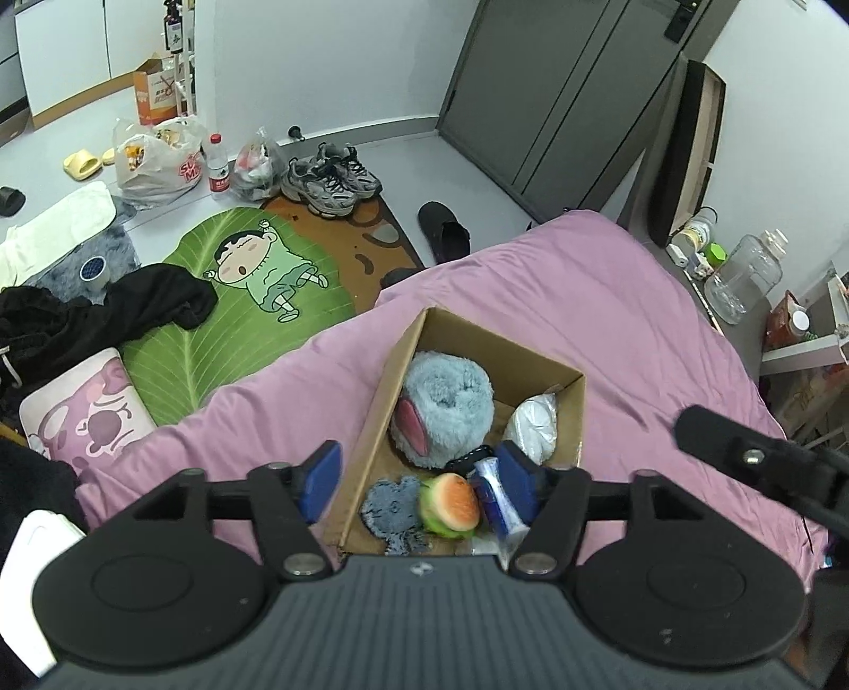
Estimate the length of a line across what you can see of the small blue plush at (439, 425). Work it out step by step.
Physical size ≈ 9.3 cm
Endpoints: (426, 468), (462, 357)
Size in pixels = √((462 − 426)² + (468 − 357)²) = 117 px
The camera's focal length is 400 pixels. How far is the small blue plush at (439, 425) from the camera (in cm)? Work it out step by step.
Depth = focal length × physical size / size in pixels = 400 × 9.3 / 117 = 31.8 cm
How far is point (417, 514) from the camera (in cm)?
28.6
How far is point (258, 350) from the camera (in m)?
0.819
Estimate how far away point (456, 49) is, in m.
1.134
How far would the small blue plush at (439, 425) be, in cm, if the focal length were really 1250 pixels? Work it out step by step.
Depth = focal length × physical size / size in pixels = 1250 × 9.3 / 117 = 99.4 cm
